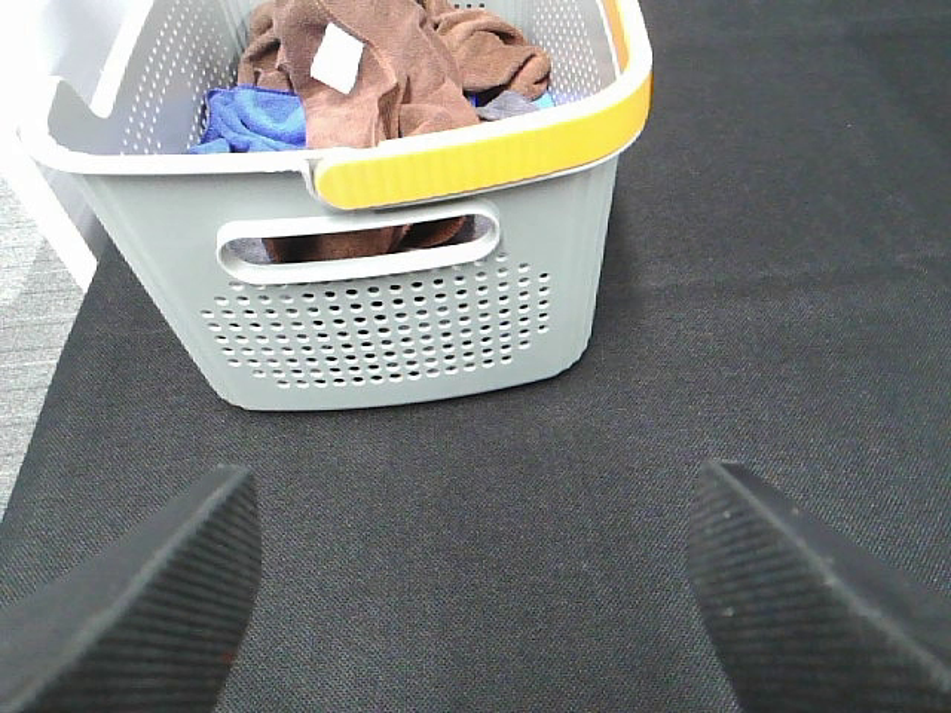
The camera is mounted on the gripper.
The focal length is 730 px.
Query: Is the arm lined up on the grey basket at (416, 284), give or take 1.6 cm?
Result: No
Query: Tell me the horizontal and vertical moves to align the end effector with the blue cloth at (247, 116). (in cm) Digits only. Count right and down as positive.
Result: [-14.2, -2.8]
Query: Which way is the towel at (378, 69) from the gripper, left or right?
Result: left
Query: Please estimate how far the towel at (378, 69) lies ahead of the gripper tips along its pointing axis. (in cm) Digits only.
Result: 38.5
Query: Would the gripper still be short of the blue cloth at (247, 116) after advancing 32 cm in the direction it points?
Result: Yes
